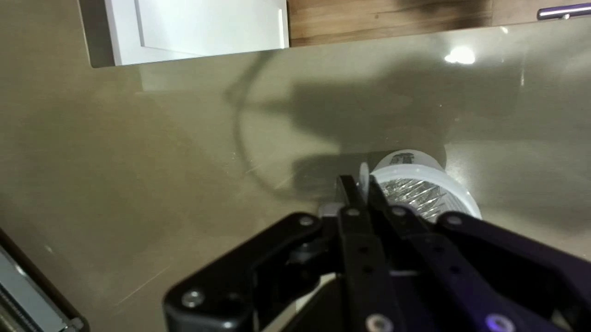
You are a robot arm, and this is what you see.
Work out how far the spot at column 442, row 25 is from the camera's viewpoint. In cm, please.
110.7 centimetres

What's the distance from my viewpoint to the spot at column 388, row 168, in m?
0.213 metres

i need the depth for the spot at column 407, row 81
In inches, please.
12.5 inches

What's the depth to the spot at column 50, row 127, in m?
0.474 metres

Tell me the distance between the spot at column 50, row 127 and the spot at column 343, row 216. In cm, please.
50.9 centimetres

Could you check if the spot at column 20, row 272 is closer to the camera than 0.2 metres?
no

